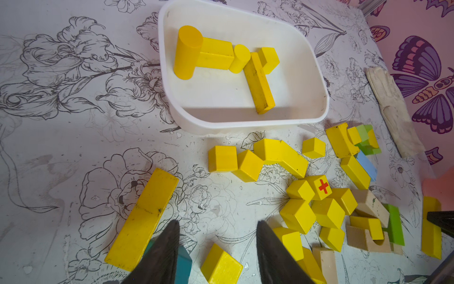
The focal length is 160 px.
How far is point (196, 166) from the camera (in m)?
0.214
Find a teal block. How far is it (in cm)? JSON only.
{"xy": [184, 264], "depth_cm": 14.8}
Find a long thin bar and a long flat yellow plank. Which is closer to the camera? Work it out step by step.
Long thin bar: at (259, 83), depth: about 25.6 cm
Long flat yellow plank: at (142, 219), depth: about 16.4 cm
Depths: 16.4 < 25.6
Closer to the camera: long flat yellow plank
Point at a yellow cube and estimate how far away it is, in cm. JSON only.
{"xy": [221, 267], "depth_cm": 16.5}
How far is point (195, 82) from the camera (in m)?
0.244
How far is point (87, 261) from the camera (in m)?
0.153
